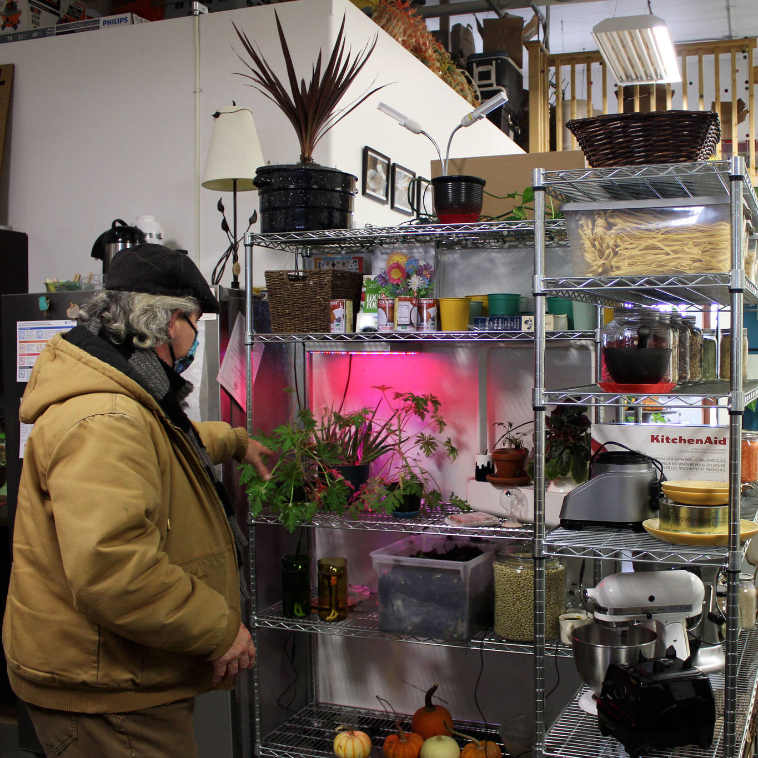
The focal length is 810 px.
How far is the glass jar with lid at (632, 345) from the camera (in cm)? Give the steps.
Opposite edges: (636, 308), (636, 384)
True size ≈ 19.4 cm
Size in the image = 384 − 308 = 76 px
Distance from the camera = focal length × true size / size in the image = 810 × 19.4 / 76 = 206.8 cm
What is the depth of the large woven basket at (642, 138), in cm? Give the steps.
Opposite edges: (578, 141), (721, 132)
True size ≈ 36.3 cm
Size in the image = √((721 − 578)² + (141 − 132)²) = 143 px
Distance from the camera = focal length × true size / size in the image = 810 × 36.3 / 143 = 205.6 cm
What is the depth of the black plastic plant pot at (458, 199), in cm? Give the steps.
Opposite edges: (433, 198), (483, 198)
True size ≈ 15.3 cm
Size in the image = 483 − 433 = 50 px
Distance from the camera = focal length × true size / size in the image = 810 × 15.3 / 50 = 247.9 cm
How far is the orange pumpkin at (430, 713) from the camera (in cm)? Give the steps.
Opposite edges: (435, 684), (435, 735)
True size ≈ 16.8 cm
Size in the image = 735 − 684 = 51 px
Distance from the camera = focal length × true size / size in the image = 810 × 16.8 / 51 = 266.8 cm
